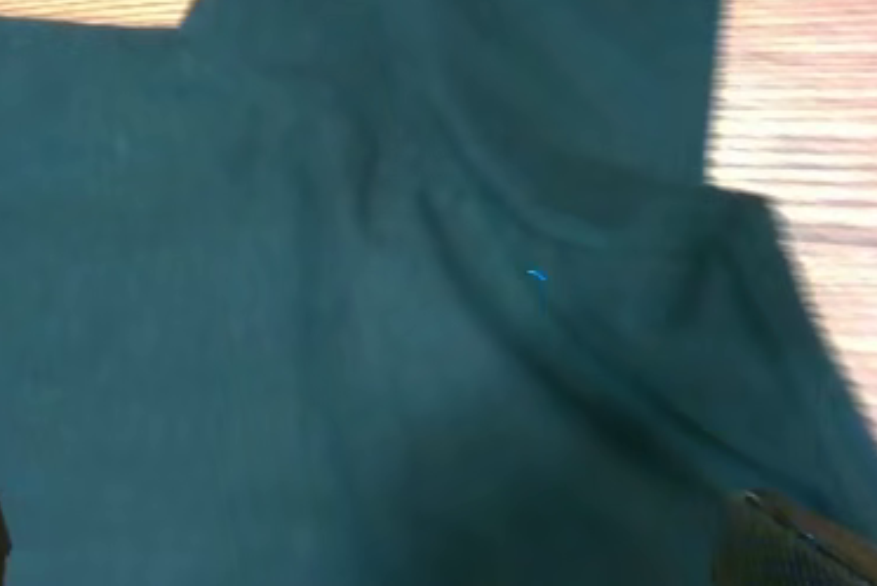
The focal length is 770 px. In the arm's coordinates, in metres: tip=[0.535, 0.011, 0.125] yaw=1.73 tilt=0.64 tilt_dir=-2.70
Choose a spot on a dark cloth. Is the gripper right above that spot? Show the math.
Dark cloth: pixel (283, 278)
Going straight down, the gripper lands at: (448, 450)
Error right in the image ≈ -0.052 m
Error up in the image ≈ 0.051 m
Image right, in the arm's axes = (cos(yaw), sin(yaw)) = (cos(1.73), sin(1.73)) = (-0.159, 0.987)
Image up, in the arm's axes = (-sin(yaw), cos(yaw)) = (-0.987, -0.159)
Move = error right × image right + error up × image up = -0.052 × (-0.159, 0.987) + 0.051 × (-0.987, -0.159) = (-0.042, -0.059) m
Goal = tip + move = (0.535, 0.011) + (-0.042, -0.059) = (0.493, -0.048) m
Length of the move = √((-0.042)² + (-0.059)²) = 0.072 m
Lined up (within 0.02 m)? 0.072 ≥ 0.02, so no
